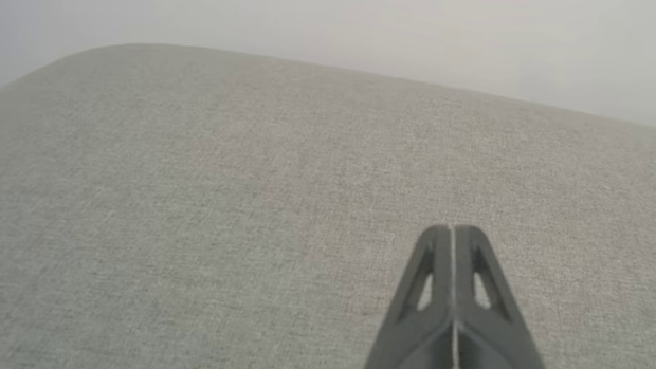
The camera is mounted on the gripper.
### how far is it the spot at (212, 275) to the spot at (487, 76)
Give it in cm.
49.3

### how far is it the spot at (439, 32) to the spot at (41, 311)
Give it in cm.
51.6

### how far is it the spot at (126, 204) to the spot at (7, 201)
Give it in cm.
6.2

### I need to know if the spot at (212, 275) is closer than 40 centimetres to the camera. Write 1 for yes and 0 for no.
1

### Give me the depth of the spot at (7, 201). Give it in cm.
32.2

